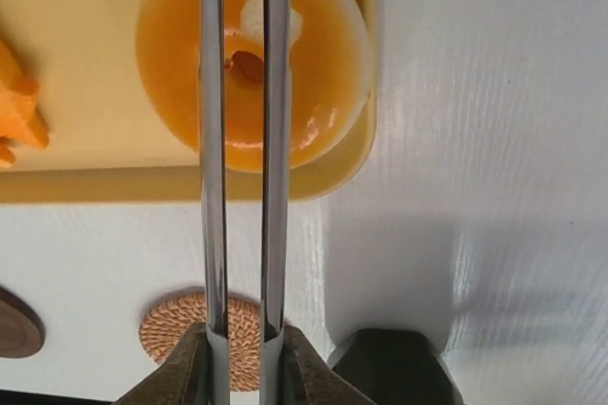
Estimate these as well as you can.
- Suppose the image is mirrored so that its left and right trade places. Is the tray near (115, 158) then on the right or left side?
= right
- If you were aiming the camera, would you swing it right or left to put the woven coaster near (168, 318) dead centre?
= left
